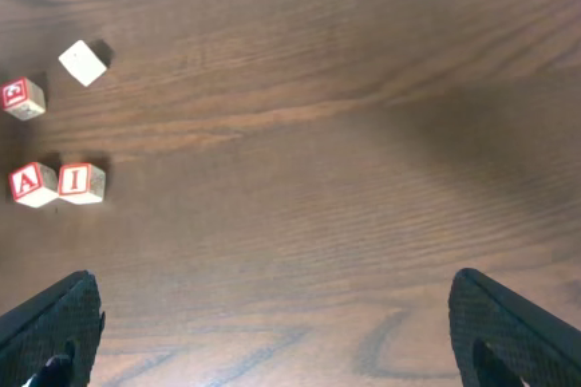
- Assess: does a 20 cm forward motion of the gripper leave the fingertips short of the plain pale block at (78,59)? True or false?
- true
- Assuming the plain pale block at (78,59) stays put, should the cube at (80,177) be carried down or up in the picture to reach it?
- up
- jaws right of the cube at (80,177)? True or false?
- true
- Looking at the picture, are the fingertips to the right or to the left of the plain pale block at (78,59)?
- right
